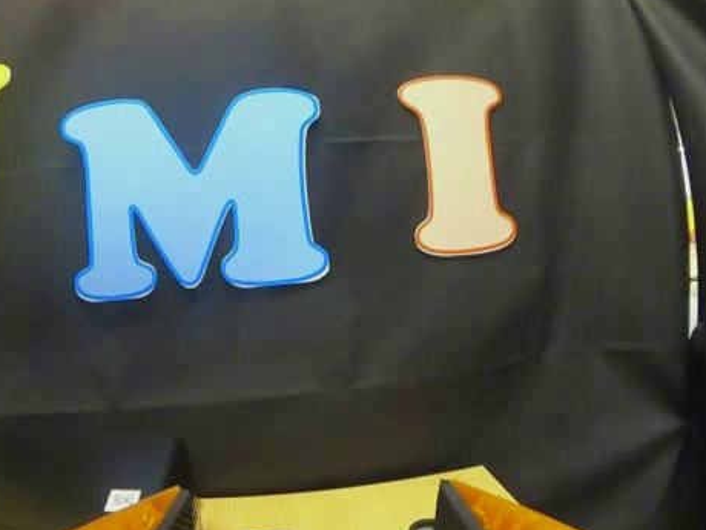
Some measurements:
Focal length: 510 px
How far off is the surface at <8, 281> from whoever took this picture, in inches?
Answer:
20.1 in
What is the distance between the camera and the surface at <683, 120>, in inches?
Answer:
25.1 in
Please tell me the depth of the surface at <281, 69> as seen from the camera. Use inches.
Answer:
23.3 in
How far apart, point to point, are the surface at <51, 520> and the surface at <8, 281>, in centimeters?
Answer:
36.0 cm
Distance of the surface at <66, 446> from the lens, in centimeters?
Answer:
43.3 cm
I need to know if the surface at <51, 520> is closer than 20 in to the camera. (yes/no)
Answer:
yes
